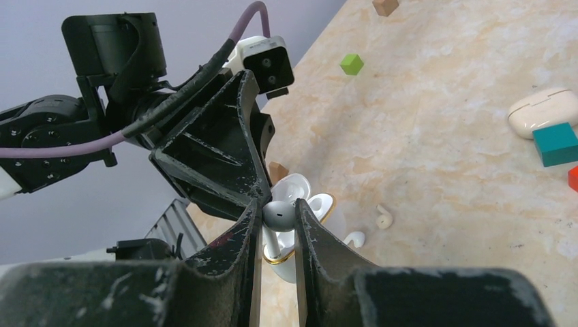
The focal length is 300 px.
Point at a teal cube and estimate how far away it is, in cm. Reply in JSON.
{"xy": [555, 137], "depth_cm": 24.9}
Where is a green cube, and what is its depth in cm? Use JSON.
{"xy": [352, 64], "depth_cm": 50.1}
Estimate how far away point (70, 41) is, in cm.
22.6
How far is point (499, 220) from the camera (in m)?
0.26
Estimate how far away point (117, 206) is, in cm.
61.1
